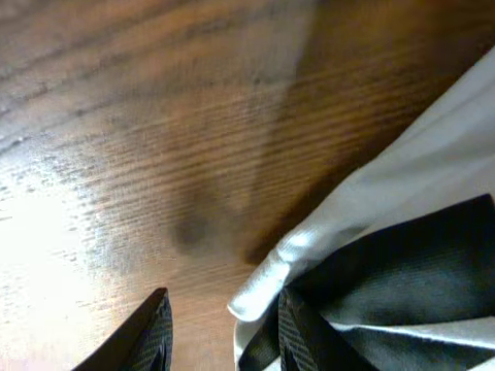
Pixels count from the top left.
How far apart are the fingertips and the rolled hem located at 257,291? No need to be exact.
Distance from the claw tips to the rolled hem located at 257,291 is estimated at 1cm.

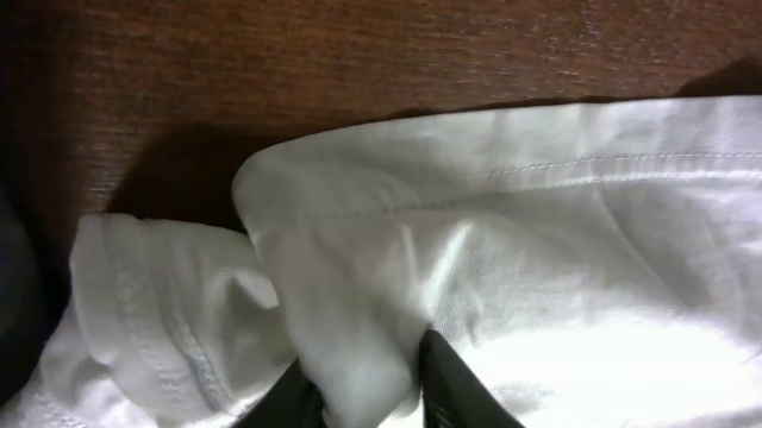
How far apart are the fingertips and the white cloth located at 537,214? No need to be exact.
Distance from the claw tips to the white cloth located at 537,214 is estimated at 6cm.

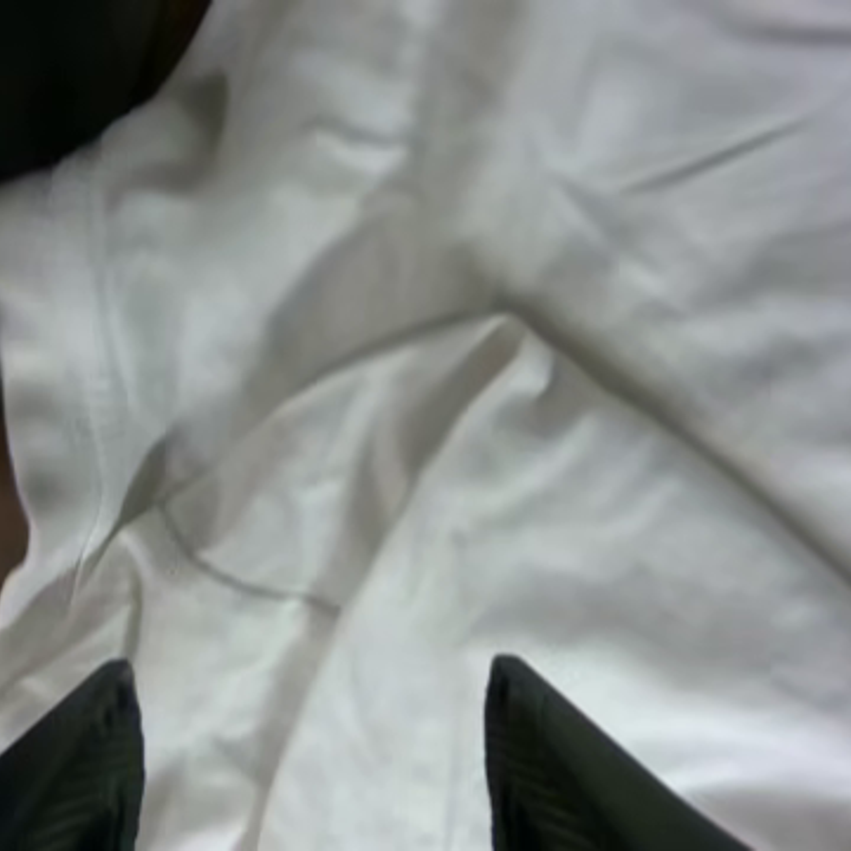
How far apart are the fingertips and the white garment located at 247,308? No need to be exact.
Distance from the claw tips to the white garment located at 247,308 is estimated at 7cm.

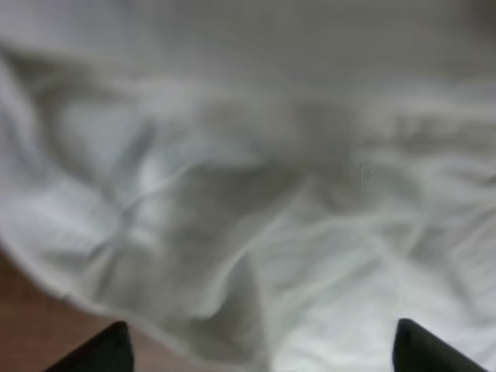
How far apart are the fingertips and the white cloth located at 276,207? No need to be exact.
Distance from the claw tips to the white cloth located at 276,207 is estimated at 3cm.

